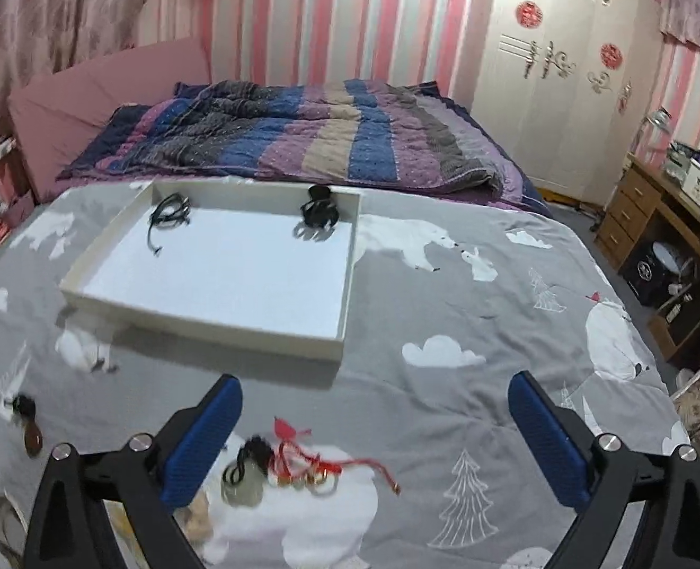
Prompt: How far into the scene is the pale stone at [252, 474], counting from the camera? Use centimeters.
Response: 19.8cm.

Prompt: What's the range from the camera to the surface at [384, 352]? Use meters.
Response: 0.292m.

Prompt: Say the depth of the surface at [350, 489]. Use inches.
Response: 7.9in.

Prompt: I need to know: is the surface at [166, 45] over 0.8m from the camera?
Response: Yes.

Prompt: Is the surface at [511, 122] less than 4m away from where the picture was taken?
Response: Yes.

